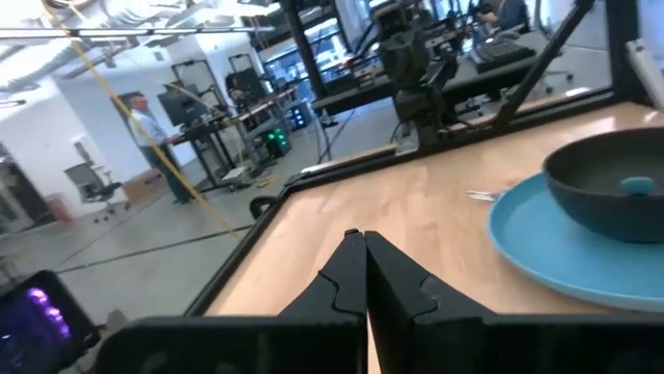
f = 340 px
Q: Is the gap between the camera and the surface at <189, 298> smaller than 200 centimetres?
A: no
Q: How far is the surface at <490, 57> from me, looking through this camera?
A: 101 centimetres
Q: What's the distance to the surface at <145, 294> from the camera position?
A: 270 centimetres
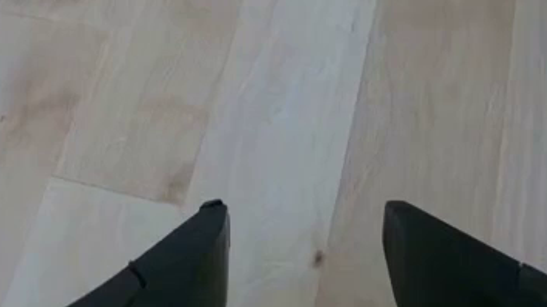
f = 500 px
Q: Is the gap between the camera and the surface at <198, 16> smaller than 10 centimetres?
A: no
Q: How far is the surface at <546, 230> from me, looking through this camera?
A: 15 centimetres
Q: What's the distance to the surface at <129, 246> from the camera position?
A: 16 centimetres
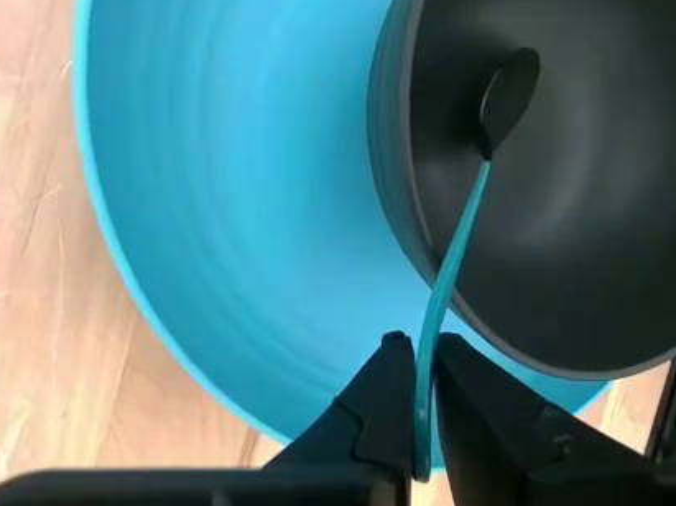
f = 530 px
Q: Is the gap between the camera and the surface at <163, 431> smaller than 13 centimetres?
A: no
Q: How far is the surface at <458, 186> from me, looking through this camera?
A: 18 centimetres
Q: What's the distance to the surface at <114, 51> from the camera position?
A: 15 centimetres
